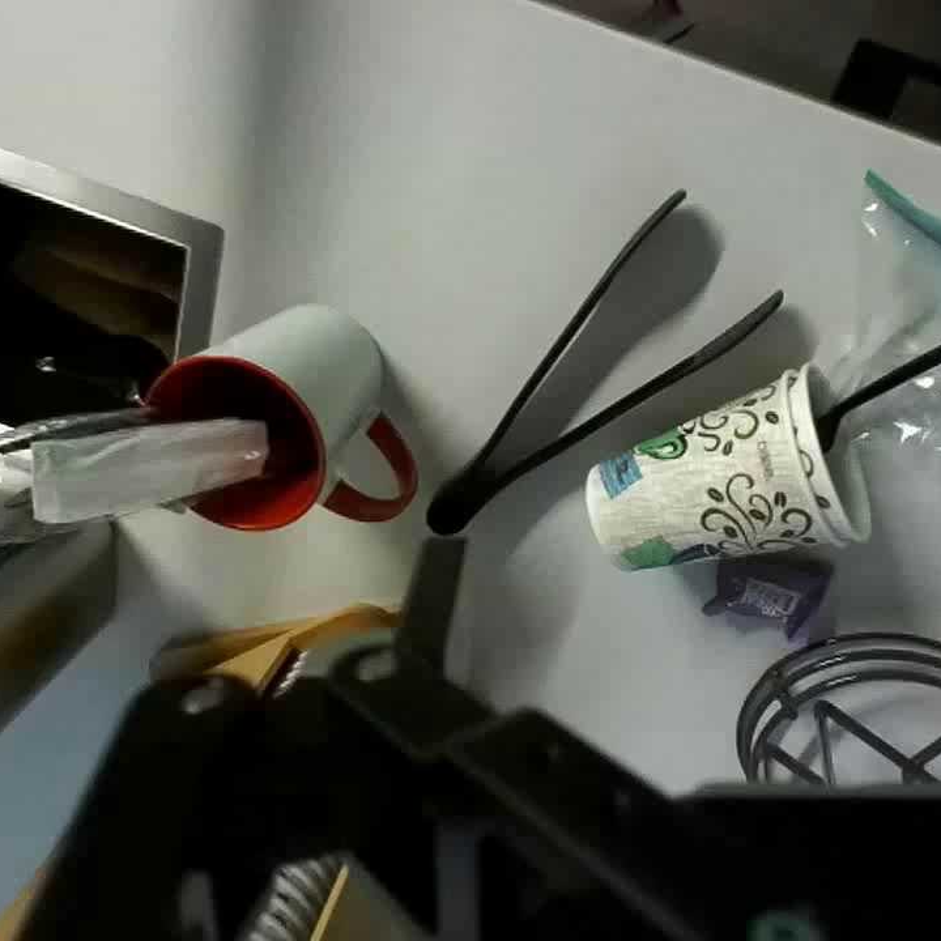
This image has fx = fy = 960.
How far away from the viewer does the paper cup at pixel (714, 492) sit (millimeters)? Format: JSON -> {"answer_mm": 452}
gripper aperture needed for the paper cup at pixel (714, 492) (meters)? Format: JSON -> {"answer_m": 0.07}
